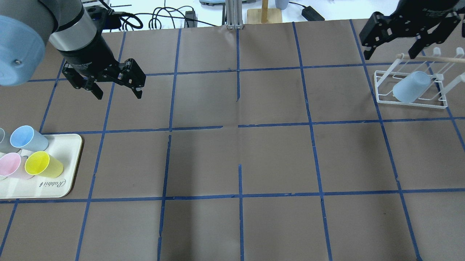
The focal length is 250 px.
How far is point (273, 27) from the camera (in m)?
1.060
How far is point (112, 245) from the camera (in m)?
0.746
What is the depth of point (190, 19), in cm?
119.5
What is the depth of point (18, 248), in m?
0.758
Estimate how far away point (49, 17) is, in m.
0.320
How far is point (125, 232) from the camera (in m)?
0.758
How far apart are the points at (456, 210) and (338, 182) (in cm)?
33.7
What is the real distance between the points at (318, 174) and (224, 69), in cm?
52.0
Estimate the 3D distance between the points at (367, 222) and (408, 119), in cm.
38.8
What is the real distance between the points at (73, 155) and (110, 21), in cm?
57.9
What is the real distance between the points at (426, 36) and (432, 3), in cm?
9.5
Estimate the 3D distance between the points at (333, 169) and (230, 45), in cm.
62.1
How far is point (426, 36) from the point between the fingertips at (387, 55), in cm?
7.8
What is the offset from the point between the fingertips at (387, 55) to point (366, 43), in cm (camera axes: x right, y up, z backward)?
-6.8, 0.9, 4.5
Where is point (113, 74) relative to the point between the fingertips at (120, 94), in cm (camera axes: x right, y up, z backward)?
2.2, 3.0, 8.0
